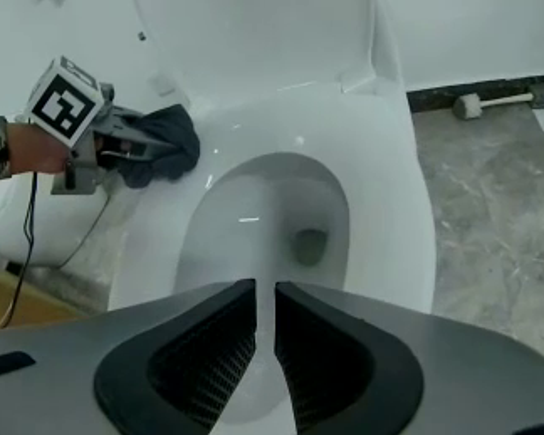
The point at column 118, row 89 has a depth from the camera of 83.1 cm.
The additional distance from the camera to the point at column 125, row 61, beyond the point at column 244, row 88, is 33.4 cm.
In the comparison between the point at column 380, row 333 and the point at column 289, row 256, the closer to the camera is the point at column 380, row 333.
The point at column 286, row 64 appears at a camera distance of 32.9 cm.
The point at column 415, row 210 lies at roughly 19.9 cm from the camera.
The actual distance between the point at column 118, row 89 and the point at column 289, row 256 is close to 91.7 cm.
